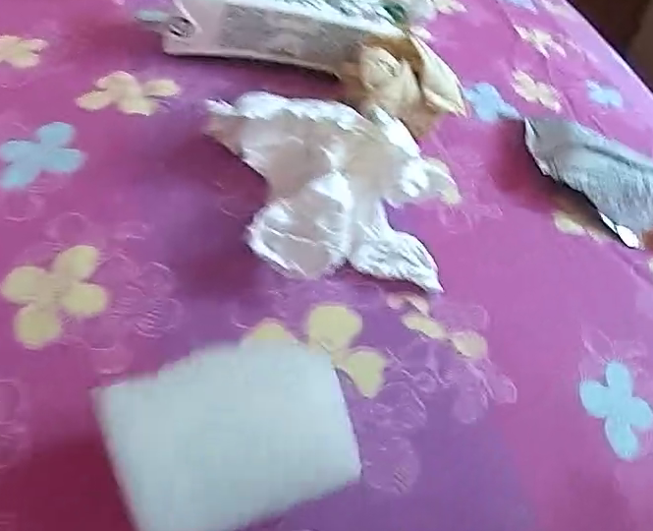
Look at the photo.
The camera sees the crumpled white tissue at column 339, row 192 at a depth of 8.2 inches.
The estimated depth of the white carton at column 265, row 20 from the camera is 10.9 inches.
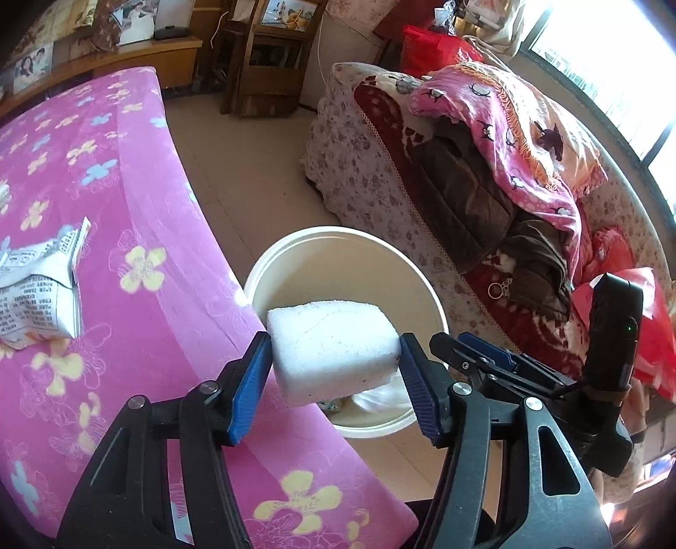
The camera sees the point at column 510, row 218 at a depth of 18.0 inches.
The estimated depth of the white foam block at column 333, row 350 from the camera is 4.4 inches.
